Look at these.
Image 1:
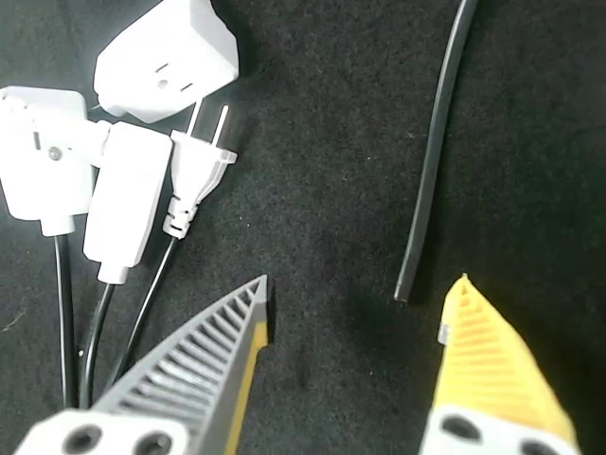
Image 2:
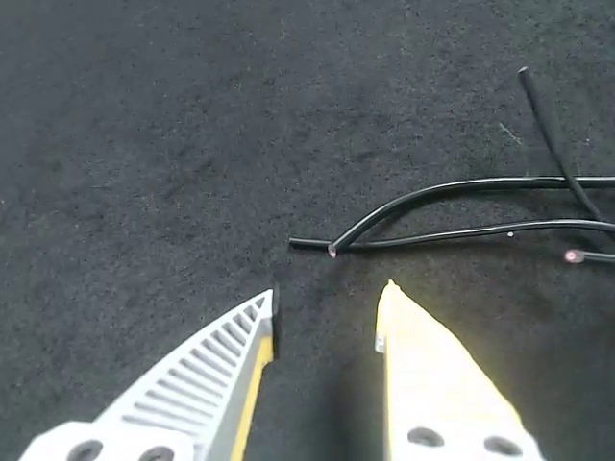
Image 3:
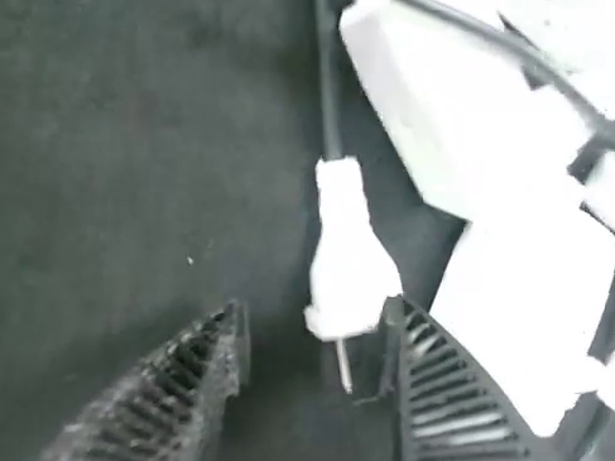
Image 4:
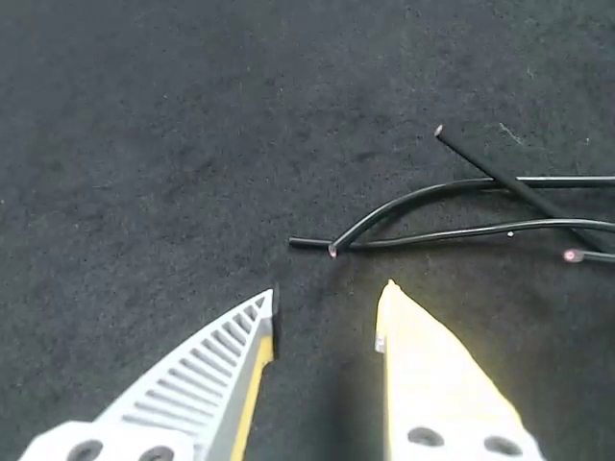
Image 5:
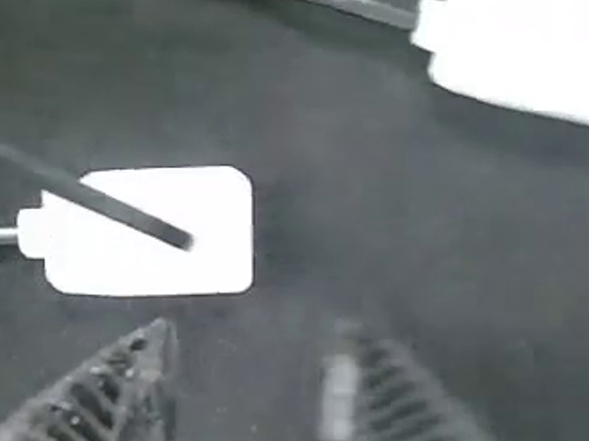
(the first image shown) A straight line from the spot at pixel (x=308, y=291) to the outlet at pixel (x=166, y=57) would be 10 cm long.
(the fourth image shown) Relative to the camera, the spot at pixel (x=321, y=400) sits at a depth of 16 cm.
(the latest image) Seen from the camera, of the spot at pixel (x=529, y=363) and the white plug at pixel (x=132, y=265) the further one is the spot at pixel (x=529, y=363).
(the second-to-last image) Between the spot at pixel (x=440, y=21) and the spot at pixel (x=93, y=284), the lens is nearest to the spot at pixel (x=93, y=284).
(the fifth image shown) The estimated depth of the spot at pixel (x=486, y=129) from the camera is 22 cm.
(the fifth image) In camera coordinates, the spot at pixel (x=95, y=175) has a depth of 20 cm.
